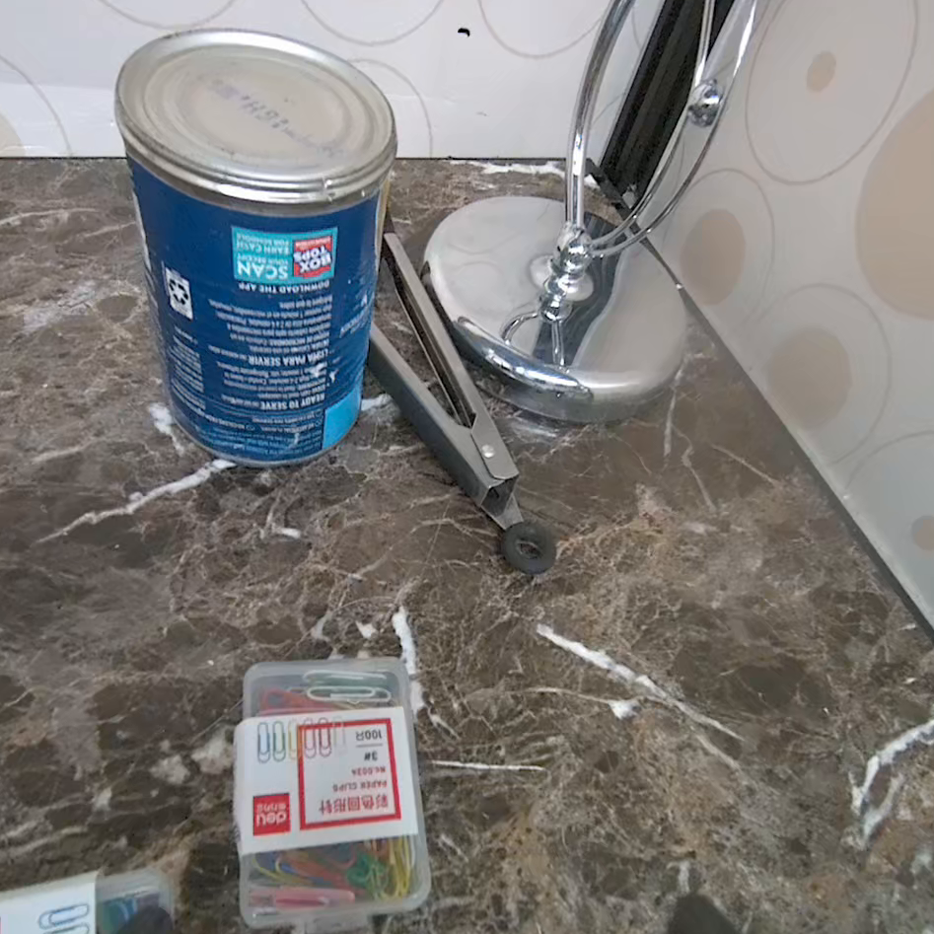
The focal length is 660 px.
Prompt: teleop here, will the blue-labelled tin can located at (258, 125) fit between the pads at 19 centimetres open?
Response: yes

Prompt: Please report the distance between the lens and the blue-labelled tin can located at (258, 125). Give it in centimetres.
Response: The blue-labelled tin can located at (258, 125) sits about 19.8 centimetres away.

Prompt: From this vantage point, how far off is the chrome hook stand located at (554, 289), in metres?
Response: 0.337 metres.

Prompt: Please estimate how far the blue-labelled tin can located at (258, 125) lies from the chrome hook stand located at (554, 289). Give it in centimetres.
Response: Approximately 18.1 centimetres.

